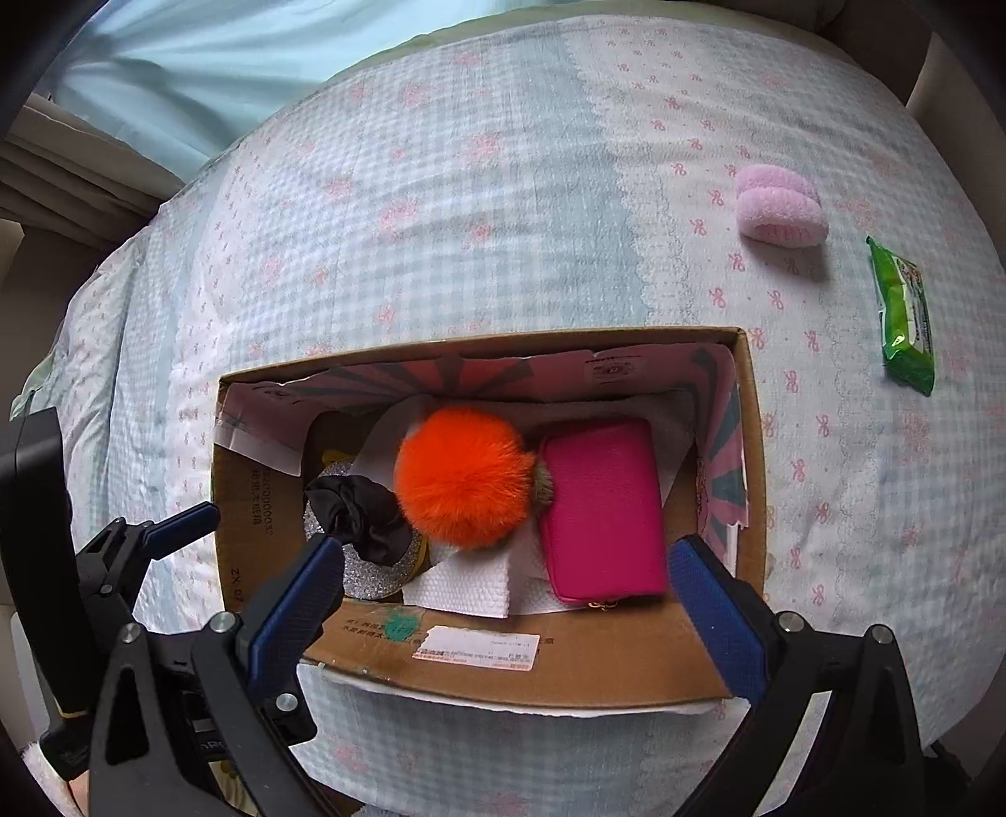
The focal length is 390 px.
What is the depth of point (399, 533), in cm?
22.8
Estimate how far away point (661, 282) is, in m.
0.243
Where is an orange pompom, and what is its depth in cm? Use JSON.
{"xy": [463, 472], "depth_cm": 18.3}
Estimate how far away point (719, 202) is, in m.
0.231
